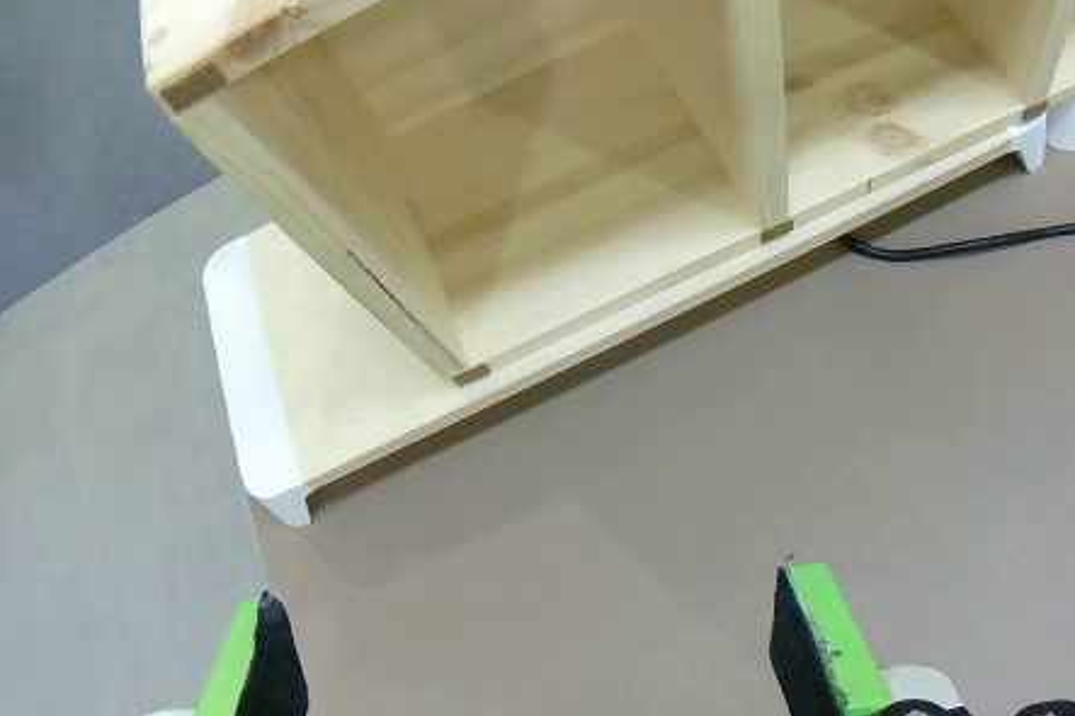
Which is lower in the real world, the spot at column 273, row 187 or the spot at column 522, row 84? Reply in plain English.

It's the spot at column 522, row 84.

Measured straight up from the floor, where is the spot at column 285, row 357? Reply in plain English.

Its height is 5.3 cm.

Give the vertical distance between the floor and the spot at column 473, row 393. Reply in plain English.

Its height is 5.1 cm.

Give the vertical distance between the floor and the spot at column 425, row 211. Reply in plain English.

Its height is 7.0 cm.

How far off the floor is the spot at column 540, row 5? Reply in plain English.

Its height is 11.8 cm.

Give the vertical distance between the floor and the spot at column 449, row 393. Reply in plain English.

Its height is 5.3 cm.

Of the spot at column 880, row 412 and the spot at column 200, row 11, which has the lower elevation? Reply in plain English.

It's the spot at column 880, row 412.

